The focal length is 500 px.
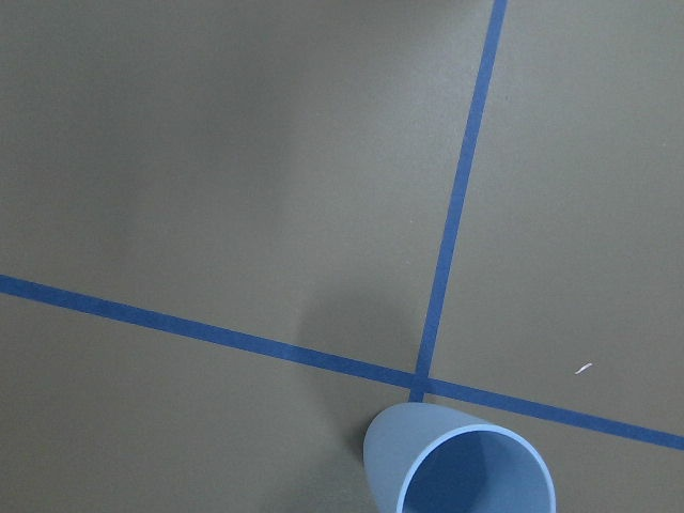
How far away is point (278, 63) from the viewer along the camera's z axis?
0.327m

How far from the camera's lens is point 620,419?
36.3 cm

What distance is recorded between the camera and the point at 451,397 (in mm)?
338

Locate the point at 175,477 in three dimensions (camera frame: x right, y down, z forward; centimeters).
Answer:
(-10.0, 13.1, 29.8)

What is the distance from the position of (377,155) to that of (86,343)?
21.7 centimetres

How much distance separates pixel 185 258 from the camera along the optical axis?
1.007 feet

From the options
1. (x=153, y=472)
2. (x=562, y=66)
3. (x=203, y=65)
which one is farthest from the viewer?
(x=562, y=66)

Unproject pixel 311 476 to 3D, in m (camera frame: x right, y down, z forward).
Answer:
(-0.020, 0.137, 0.314)

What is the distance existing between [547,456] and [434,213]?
0.189m

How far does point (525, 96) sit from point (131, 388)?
1.088ft

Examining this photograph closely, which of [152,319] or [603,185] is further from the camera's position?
[603,185]

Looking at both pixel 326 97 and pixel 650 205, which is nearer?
pixel 326 97

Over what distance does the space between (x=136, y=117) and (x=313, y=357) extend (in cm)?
18.6

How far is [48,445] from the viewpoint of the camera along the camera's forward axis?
0.933 feet

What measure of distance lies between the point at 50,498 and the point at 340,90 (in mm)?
305

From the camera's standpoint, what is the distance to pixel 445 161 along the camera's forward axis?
13.66 inches

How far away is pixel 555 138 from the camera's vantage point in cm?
36.6

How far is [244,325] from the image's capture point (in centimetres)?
31.2

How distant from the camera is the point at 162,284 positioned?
30.3 cm

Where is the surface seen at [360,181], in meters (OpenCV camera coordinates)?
(0.012, -0.052, 0.333)

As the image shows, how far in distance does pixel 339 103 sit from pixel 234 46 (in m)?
0.076

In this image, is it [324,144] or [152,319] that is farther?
[324,144]

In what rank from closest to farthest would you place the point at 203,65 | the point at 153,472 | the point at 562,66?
the point at 153,472, the point at 203,65, the point at 562,66
